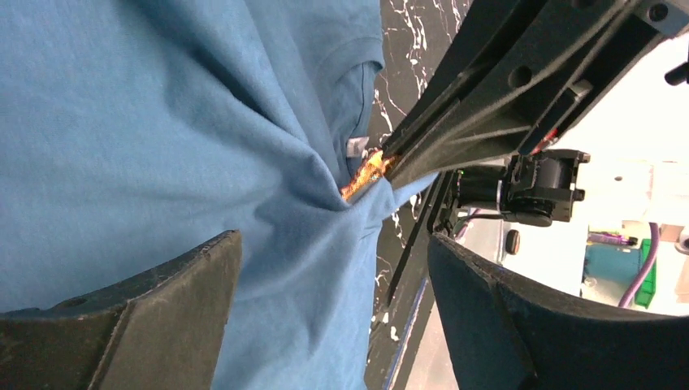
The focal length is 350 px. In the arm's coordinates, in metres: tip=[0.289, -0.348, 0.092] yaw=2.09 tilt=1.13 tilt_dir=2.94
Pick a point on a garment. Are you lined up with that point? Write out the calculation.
Garment: at (185, 107)
Going straight down, the gripper lands at: (246, 224)
Gap right in the image ≈ -0.025 m
Gap up in the image ≈ 0.057 m
Image right, in the arm's axes = (cos(yaw), sin(yaw)) = (cos(2.09), sin(2.09)) = (-0.496, 0.868)
Image up, in the arm's axes = (-sin(yaw), cos(yaw)) = (-0.868, -0.496)
Move = gap right · image right + gap up · image up = -0.025 · (-0.496, 0.868) + 0.057 · (-0.868, -0.496) = (-0.037, -0.050) m
Goal = tip + move = (0.289, -0.348) + (-0.037, -0.050) = (0.252, -0.398) m
Length of the move = √((-0.037)² + (-0.050)²) = 0.062 m
Lined up (within 0.02 m)? 0.062 ≥ 0.02, so no
